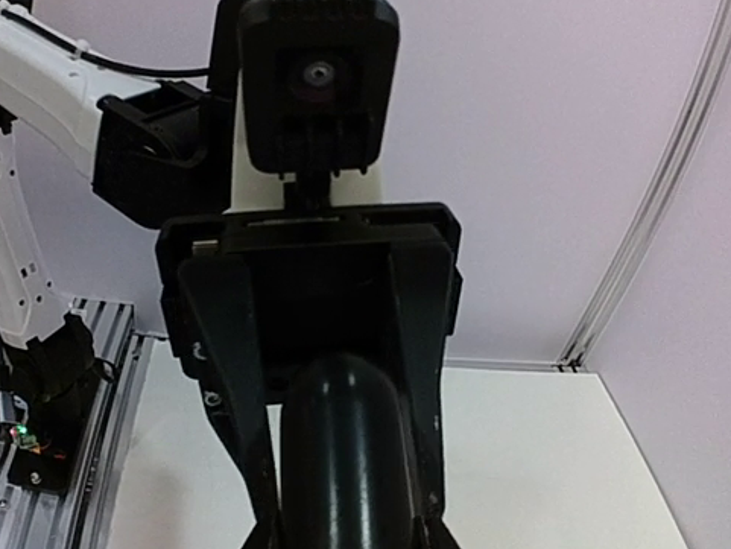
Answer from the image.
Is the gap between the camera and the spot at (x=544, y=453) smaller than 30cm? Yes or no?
no
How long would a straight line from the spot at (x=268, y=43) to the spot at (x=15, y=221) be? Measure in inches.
15.2in
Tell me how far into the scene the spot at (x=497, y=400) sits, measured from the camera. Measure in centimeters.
71.1cm
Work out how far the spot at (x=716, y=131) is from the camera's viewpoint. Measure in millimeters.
592mm
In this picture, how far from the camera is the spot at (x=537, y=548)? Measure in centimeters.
51.6cm
